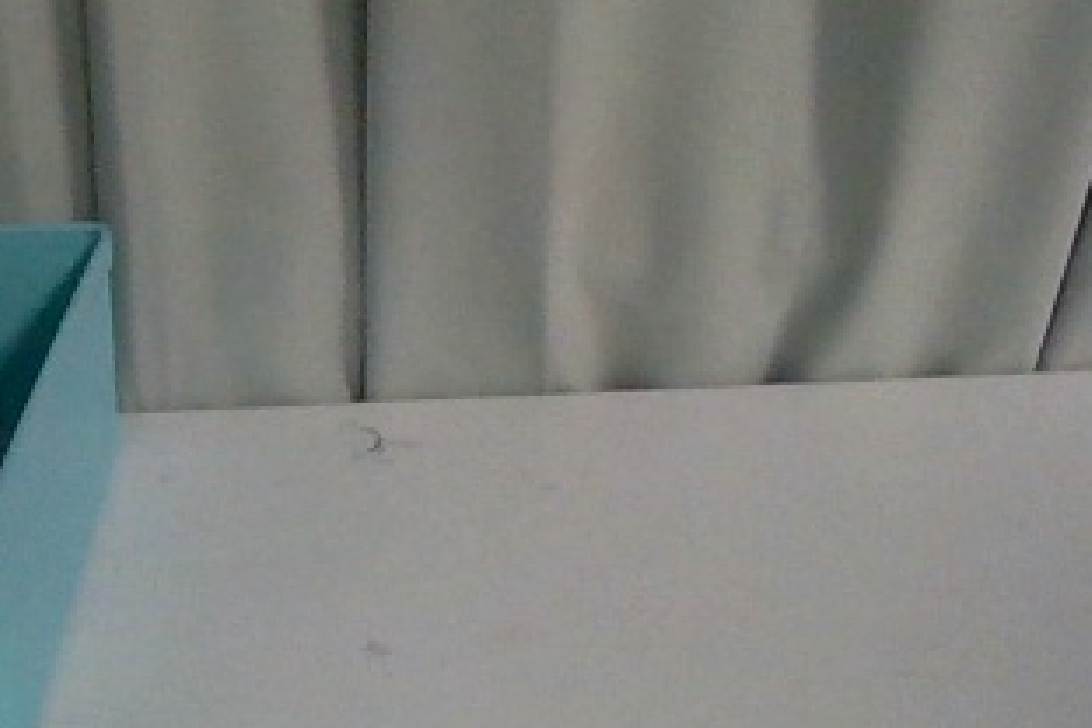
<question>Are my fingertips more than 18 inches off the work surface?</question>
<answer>nope</answer>
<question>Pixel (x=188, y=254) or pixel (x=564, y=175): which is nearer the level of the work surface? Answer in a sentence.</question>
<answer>It's pixel (x=188, y=254).</answer>
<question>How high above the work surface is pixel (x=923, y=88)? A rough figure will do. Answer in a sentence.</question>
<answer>It's 6 inches up.</answer>
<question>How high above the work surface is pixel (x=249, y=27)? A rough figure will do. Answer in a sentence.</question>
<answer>It's 7 inches up.</answer>
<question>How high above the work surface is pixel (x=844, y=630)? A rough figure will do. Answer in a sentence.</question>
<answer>It's 0 inches up.</answer>
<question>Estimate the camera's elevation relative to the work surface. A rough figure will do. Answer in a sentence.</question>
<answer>The camera is at 13 inches.</answer>
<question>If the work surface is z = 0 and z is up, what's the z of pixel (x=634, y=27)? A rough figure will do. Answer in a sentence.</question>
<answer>It's 7 inches up.</answer>
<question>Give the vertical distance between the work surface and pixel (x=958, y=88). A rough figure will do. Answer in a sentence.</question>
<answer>Its height is 6 inches.</answer>
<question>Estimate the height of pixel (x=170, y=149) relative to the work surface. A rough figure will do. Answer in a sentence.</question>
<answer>Its height is 5 inches.</answer>
